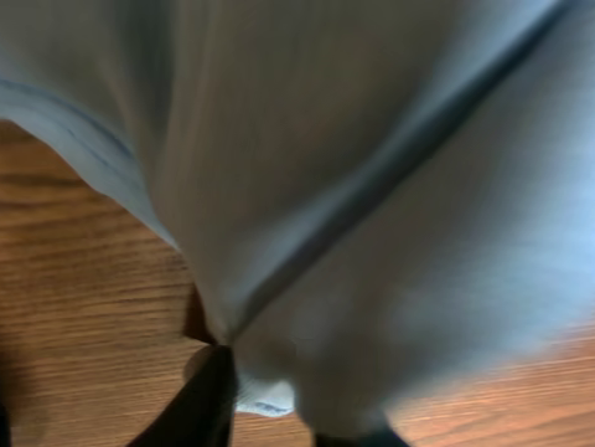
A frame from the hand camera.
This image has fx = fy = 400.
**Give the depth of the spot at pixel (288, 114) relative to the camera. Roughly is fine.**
around 75 millimetres

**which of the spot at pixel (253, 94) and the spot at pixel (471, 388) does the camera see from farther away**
the spot at pixel (471, 388)

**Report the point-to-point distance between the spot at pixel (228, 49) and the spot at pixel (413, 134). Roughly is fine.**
around 37 millimetres

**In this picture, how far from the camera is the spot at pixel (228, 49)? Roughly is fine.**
around 71 millimetres

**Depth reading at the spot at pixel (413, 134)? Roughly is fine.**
around 77 millimetres

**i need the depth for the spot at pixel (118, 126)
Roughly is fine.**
around 87 millimetres

